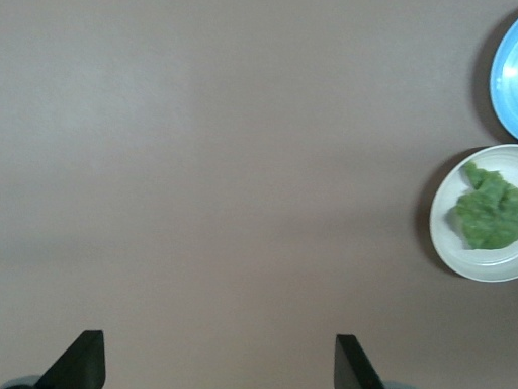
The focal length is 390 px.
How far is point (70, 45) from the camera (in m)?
0.528
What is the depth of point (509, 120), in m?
0.527
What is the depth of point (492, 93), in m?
0.512
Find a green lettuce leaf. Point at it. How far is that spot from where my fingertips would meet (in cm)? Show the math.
Where the fingertips would meet: at (220, 353), depth: about 16.4 cm
Green lettuce leaf: at (492, 213), depth: about 54.2 cm
Forward = object depth - fingertip depth = 54.2 - 16.4 = 37.8 cm
Right of the fingertips: about 35.5 cm
Down from the fingertips: about -5.1 cm
Straight-line distance = sqrt(forward^2 + right^2 + down^2) = sqrt(37.8^2 + 35.5^2 + (-5.1)^2) = 52.1 cm
